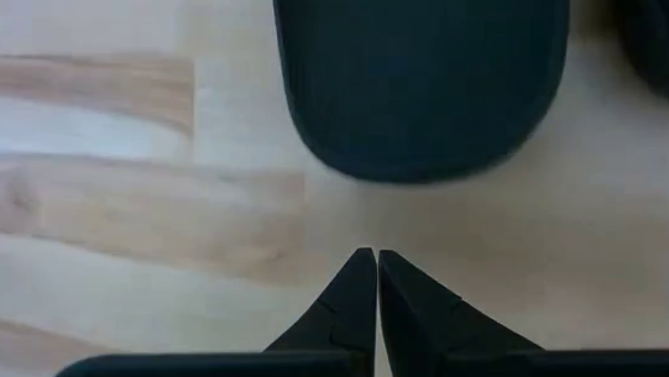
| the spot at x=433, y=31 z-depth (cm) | 12 |
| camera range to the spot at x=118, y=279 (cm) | 18 |
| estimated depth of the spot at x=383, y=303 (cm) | 9 |
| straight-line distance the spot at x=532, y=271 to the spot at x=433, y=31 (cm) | 8 |
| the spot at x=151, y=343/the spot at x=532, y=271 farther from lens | spot at x=151, y=343 |
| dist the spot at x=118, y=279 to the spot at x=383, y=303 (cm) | 13 |
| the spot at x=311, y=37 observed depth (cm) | 12 |
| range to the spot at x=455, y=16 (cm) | 11 |
